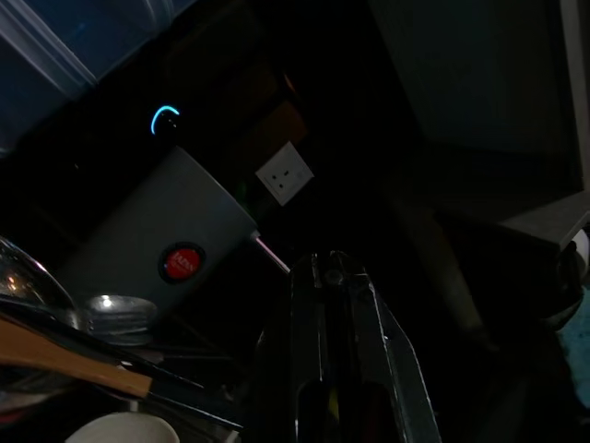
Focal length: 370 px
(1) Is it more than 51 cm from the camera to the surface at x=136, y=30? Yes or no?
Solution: no
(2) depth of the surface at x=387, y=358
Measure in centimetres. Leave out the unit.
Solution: 6.7
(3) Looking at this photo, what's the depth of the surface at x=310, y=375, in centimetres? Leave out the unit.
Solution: 6.3
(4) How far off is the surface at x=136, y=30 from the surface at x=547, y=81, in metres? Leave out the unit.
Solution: 0.476
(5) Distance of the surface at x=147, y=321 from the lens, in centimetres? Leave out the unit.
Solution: 35.9
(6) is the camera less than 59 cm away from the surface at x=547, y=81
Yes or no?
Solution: yes
